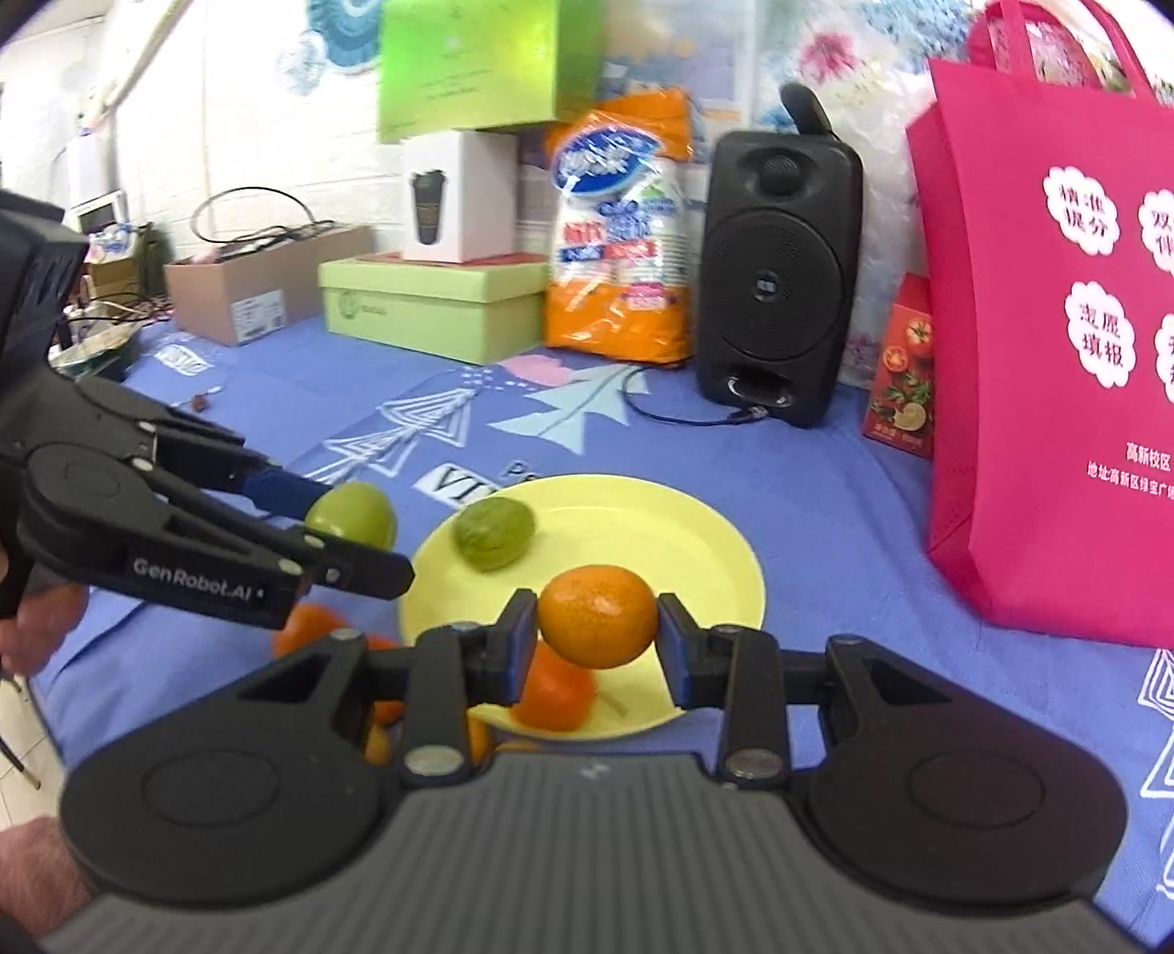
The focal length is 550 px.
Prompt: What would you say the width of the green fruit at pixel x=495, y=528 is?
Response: 0.047 metres

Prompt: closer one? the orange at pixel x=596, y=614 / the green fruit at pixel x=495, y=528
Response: the orange

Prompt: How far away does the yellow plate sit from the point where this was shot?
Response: 0.325 metres

